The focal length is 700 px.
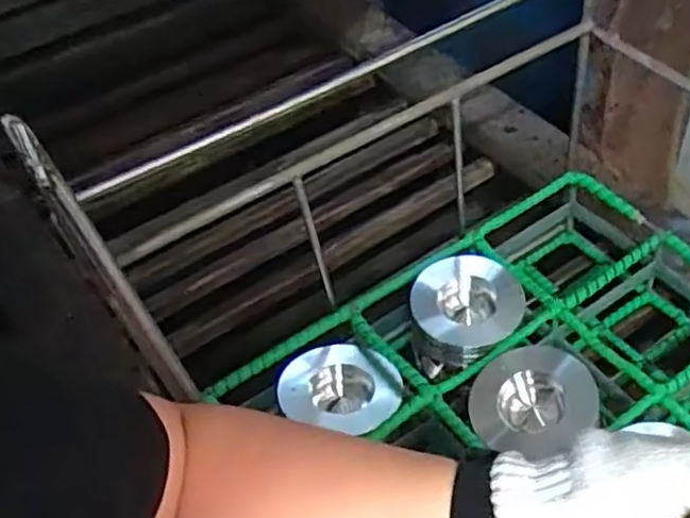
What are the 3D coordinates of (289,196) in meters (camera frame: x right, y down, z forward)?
(-0.065, -0.077, 0.969)

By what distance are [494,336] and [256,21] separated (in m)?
0.813

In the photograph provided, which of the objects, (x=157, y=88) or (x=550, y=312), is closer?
(x=550, y=312)

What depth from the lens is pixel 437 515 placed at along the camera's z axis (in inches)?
11.44

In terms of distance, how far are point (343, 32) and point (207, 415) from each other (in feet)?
2.821

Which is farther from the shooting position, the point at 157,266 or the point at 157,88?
the point at 157,88

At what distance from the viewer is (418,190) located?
965mm

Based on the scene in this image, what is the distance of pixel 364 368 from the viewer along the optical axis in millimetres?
677

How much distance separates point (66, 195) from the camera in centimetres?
35.0

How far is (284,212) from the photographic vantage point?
97.4cm

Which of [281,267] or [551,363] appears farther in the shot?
[281,267]

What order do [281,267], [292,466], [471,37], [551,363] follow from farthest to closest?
[471,37] → [281,267] → [551,363] → [292,466]

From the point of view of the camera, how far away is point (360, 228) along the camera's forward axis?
3.165 ft

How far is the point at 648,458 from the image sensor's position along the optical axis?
260 millimetres

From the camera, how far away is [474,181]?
97.7cm

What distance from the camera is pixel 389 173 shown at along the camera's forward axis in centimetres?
101.2

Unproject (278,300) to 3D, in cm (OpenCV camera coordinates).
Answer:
(-7.8, 5.6, 90.4)

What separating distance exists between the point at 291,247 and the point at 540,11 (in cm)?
47.4

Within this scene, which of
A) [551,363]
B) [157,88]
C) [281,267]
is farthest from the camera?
[157,88]

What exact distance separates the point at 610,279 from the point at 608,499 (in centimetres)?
43.9

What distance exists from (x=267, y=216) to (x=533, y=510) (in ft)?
2.414

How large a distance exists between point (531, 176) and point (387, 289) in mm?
349

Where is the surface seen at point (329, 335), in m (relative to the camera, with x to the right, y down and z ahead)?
(-0.013, 0.077, 0.695)
